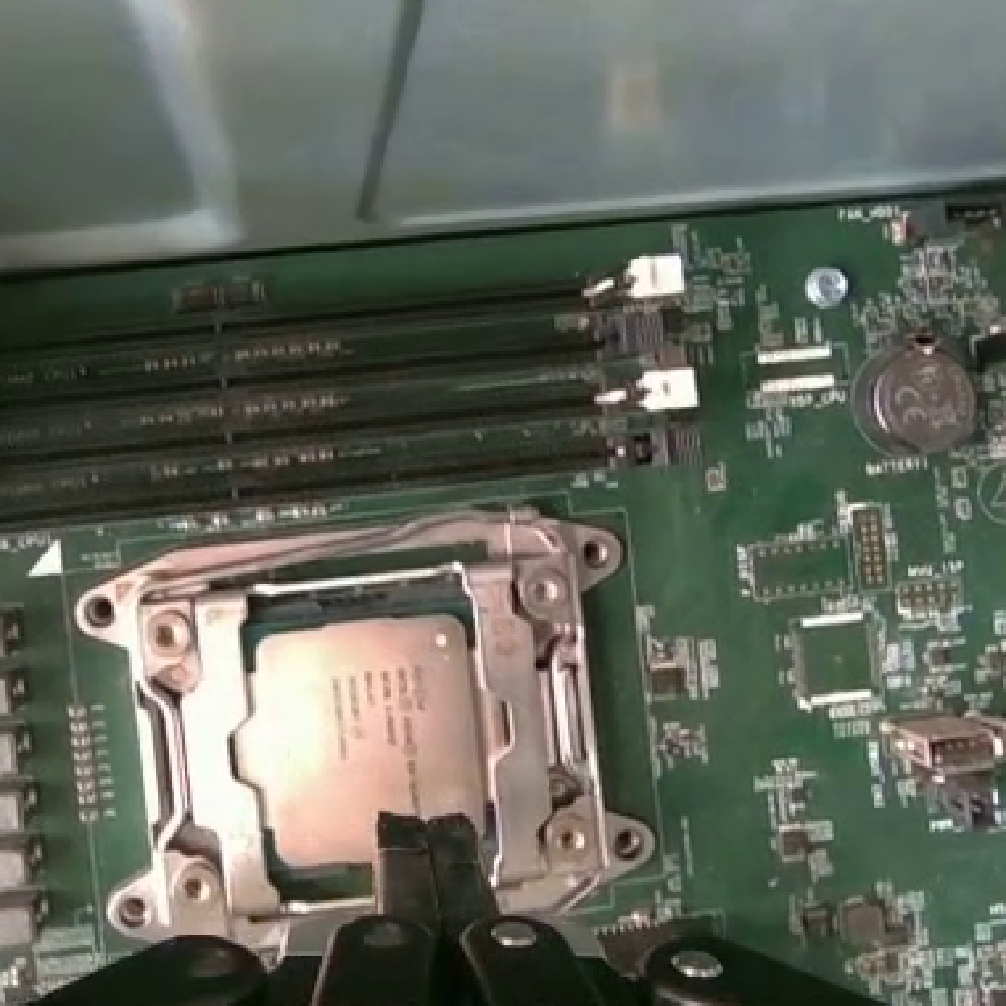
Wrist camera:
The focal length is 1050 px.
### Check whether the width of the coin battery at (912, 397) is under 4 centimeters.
yes

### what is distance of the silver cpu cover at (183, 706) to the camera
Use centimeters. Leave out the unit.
18.9

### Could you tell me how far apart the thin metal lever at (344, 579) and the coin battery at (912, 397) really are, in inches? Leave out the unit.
4.5

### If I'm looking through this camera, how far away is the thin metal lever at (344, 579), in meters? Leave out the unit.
0.190

